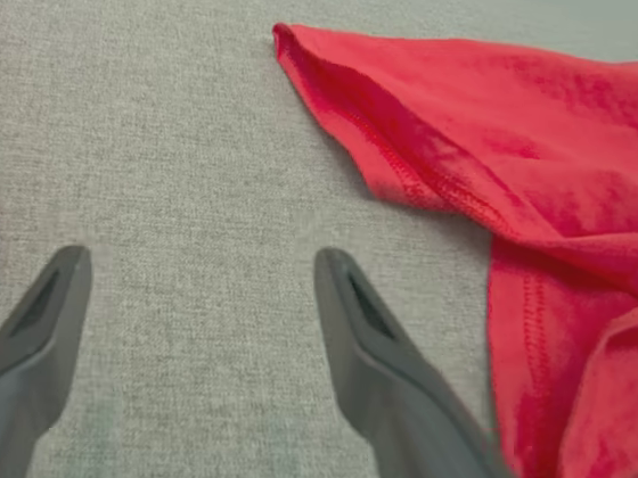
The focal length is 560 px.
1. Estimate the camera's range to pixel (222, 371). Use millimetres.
~160 millimetres
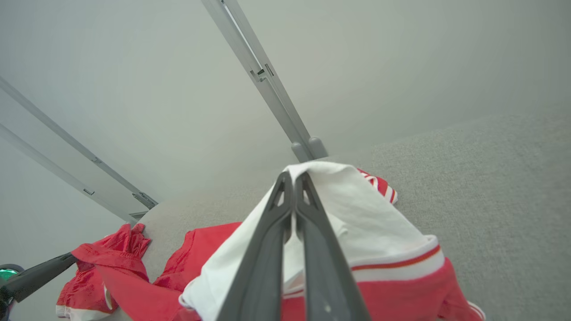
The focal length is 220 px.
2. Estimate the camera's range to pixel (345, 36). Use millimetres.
~506 millimetres
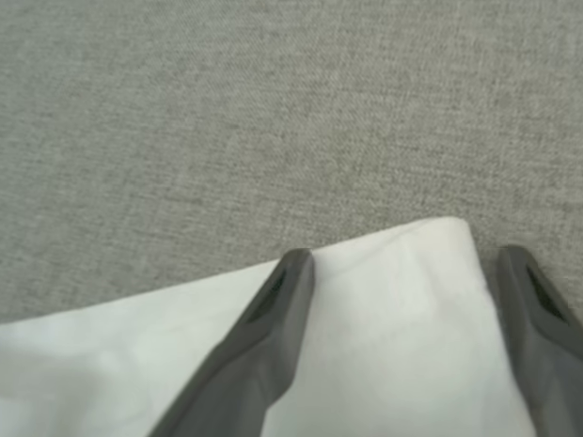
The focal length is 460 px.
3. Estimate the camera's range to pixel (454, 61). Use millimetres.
~113 millimetres
